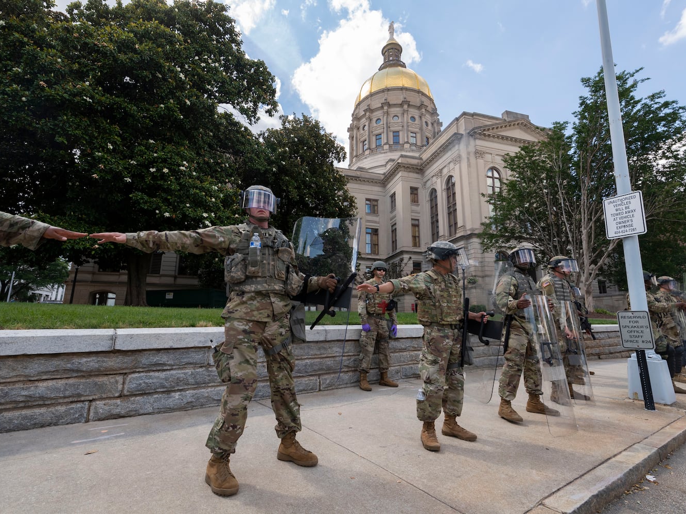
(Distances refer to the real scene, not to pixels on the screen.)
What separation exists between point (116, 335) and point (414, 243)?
39.7 meters

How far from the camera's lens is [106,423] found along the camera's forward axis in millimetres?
3973

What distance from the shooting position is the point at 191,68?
13.7 meters

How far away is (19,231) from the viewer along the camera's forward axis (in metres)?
2.77

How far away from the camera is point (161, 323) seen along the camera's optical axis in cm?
557

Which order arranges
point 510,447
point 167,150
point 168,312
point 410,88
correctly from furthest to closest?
point 410,88 → point 167,150 → point 168,312 → point 510,447

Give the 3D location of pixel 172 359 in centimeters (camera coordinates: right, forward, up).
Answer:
(-211, 444, -127)

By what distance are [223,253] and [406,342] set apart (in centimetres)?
483

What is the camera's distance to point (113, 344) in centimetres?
407

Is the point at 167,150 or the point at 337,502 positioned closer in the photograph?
the point at 337,502

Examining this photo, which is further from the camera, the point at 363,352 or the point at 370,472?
the point at 363,352

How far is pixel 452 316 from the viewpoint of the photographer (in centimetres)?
385

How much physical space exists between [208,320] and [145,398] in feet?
6.79

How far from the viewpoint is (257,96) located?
16.8m

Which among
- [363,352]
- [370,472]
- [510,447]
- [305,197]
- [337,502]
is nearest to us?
[337,502]

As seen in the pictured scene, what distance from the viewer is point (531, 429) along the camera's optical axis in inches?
165

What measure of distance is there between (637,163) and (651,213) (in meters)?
2.54

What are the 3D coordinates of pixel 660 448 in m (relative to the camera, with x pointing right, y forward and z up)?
(3.25, 3.63, -1.96)

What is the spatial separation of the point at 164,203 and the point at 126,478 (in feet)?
37.8

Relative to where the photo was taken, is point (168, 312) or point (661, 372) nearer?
point (661, 372)

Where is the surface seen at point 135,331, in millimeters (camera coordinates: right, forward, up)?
(-2458, 4259, -887)

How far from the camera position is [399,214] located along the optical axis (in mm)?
41924

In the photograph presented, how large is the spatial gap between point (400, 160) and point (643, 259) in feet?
86.4
